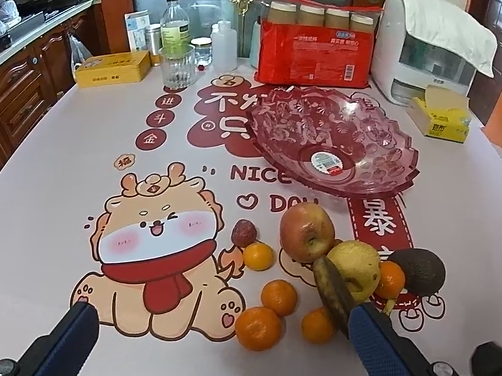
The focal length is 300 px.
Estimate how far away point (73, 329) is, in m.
0.09
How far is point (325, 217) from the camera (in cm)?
31.6
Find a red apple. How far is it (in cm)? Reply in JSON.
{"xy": [307, 231], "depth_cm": 31.3}
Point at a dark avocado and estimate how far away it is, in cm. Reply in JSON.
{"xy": [422, 267], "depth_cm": 29.1}
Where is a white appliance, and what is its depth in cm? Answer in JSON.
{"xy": [406, 63], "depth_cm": 51.0}
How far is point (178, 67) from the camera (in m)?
0.60
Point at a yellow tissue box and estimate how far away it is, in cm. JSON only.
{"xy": [129, 65], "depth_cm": 62.6}
